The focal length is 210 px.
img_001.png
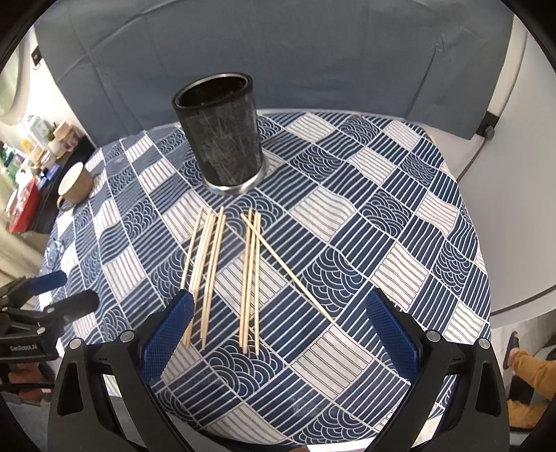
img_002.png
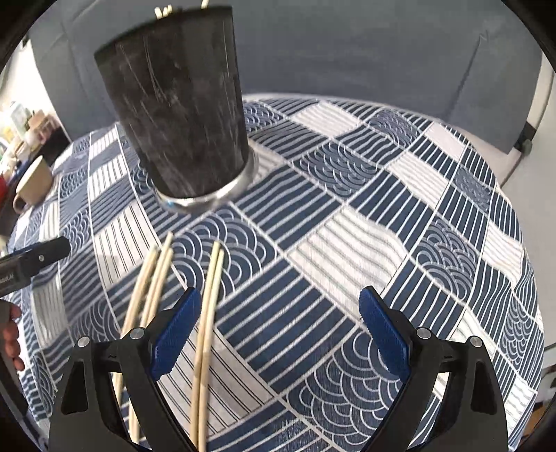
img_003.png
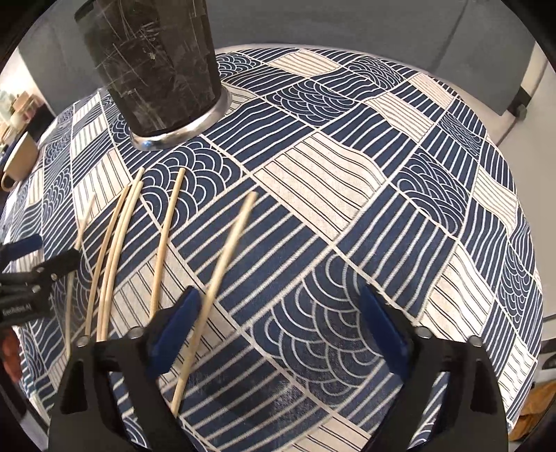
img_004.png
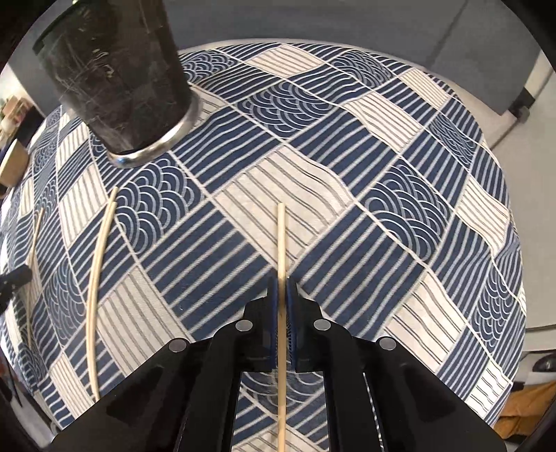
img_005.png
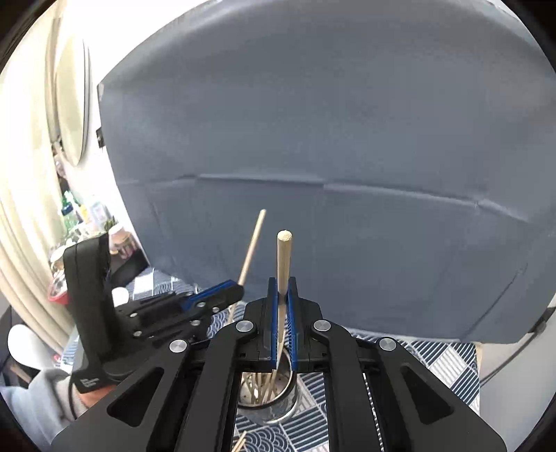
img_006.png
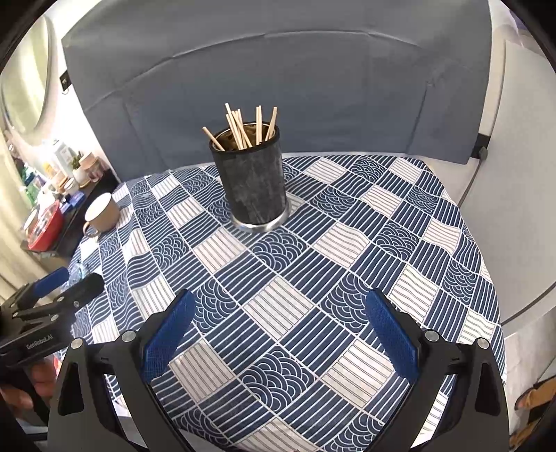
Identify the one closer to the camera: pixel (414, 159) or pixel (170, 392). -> pixel (170, 392)
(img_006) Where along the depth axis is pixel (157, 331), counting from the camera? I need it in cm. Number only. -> 6.8
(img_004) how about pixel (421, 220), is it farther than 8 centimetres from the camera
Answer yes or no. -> yes
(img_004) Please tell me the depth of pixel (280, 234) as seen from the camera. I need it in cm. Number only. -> 13.9
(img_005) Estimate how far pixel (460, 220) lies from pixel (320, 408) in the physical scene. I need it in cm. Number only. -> 37.0
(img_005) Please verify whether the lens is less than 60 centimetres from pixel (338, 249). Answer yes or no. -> yes
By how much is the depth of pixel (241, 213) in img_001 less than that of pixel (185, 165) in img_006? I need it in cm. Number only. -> 24.0
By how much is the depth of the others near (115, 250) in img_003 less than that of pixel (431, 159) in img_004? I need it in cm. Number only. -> 3.9
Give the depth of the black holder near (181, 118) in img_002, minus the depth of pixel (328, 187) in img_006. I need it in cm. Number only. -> -32.7
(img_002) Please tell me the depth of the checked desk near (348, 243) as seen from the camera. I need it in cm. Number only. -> 16.4
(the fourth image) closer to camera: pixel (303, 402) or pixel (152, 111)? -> pixel (303, 402)
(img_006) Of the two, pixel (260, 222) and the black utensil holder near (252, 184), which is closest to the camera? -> black utensil holder near (252, 184)
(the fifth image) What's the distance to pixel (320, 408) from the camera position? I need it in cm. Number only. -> 27.5
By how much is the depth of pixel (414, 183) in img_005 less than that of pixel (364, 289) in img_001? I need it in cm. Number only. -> 4.3
